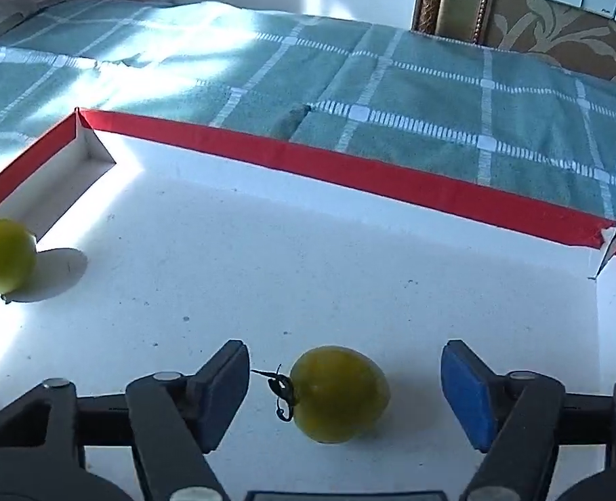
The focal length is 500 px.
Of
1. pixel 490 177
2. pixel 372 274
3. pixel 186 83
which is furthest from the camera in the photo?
pixel 186 83

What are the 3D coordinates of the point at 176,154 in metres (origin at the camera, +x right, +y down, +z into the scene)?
(-0.074, -0.053, 0.275)

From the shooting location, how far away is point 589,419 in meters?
0.08

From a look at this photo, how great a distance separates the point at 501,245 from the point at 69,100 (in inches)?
12.55

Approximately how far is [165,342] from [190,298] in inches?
0.98

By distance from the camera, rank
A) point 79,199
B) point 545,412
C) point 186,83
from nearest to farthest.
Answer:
1. point 545,412
2. point 79,199
3. point 186,83

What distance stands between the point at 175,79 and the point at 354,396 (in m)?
0.30

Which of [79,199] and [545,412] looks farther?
[79,199]

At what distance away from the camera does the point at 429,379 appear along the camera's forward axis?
0.643ft

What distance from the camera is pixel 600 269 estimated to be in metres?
0.23

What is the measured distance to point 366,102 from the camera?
349 millimetres

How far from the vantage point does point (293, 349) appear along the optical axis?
205mm

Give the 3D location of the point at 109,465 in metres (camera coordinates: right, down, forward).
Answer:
(-0.069, 0.073, 0.153)

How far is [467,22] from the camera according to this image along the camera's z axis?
1.608 feet

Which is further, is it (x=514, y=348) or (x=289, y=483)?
(x=514, y=348)

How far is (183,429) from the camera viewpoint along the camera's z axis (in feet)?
0.25

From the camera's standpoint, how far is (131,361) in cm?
19.7

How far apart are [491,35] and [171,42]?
34.0cm

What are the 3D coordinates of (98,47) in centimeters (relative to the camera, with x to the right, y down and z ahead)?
(-19.6, -18.3, 41.3)

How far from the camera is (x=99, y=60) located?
0.39 metres

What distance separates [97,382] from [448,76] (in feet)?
1.18

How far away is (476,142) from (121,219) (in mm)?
231

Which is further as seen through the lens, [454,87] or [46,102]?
[454,87]
